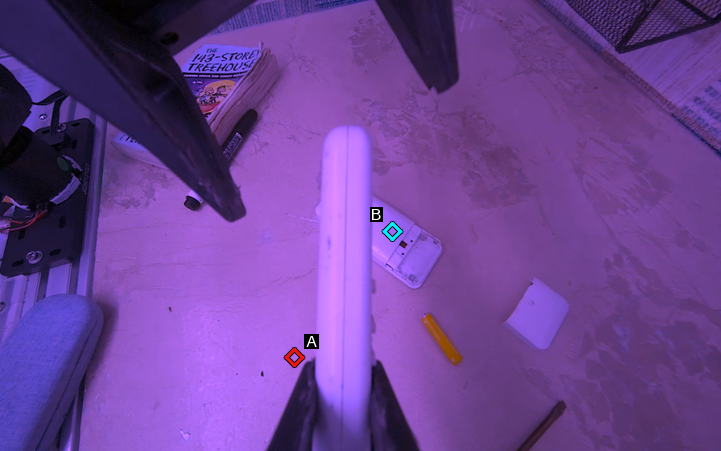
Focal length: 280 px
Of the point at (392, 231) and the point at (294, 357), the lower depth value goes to the point at (294, 357).
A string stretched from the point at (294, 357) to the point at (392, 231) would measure 14.2 centimeters.
